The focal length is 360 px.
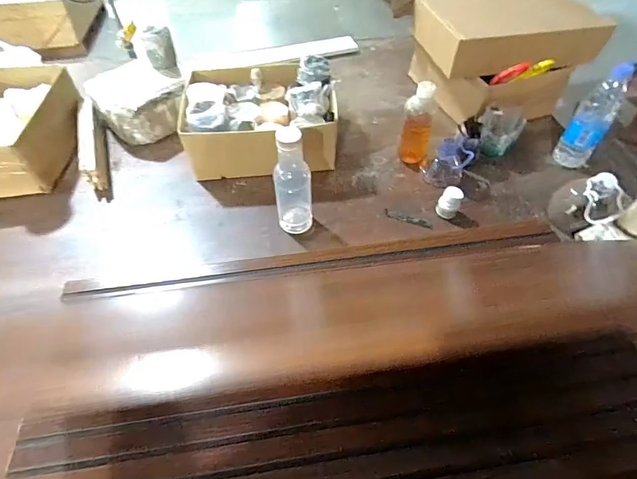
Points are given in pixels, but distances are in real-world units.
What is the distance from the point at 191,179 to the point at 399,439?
0.622 m

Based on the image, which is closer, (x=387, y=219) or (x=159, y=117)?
(x=387, y=219)

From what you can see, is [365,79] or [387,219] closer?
[387,219]

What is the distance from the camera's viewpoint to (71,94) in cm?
83.3

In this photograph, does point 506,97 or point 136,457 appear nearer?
point 136,457

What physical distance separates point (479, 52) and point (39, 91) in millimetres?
1001

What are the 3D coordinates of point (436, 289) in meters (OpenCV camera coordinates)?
(0.228, 0.096, 0.704)

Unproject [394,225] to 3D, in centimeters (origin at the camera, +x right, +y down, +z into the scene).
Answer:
(14.9, -2.8, 71.9)

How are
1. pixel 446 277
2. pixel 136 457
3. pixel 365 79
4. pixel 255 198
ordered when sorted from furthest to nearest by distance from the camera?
pixel 365 79, pixel 255 198, pixel 446 277, pixel 136 457

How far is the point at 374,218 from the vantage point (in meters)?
0.732

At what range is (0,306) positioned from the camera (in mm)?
633

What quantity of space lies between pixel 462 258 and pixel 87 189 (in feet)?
2.510

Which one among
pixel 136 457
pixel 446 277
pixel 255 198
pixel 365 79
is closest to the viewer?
pixel 136 457

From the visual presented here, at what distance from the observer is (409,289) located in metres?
0.711

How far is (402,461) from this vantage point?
19.06 inches

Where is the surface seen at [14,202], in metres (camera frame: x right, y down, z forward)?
(-0.625, -0.075, 0.740)

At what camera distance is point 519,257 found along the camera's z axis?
0.600 meters

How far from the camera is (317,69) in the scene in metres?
0.794

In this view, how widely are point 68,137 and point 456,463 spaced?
3.155 ft

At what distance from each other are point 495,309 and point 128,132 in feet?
2.800

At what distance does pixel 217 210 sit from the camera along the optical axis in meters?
0.736

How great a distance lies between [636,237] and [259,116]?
0.727m

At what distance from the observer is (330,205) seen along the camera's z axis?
751 mm
